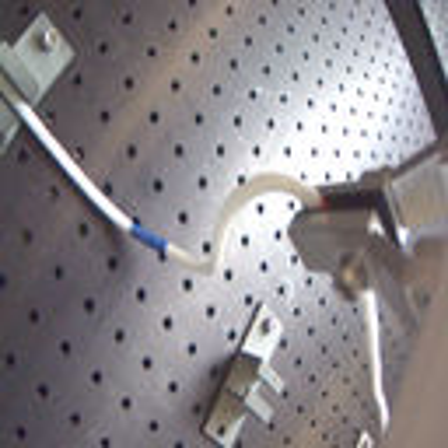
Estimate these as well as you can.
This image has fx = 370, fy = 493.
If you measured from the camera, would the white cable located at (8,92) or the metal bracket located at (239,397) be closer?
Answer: white cable
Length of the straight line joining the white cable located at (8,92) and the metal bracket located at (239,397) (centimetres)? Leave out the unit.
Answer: 21.2
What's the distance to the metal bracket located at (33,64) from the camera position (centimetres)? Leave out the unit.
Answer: 19.1
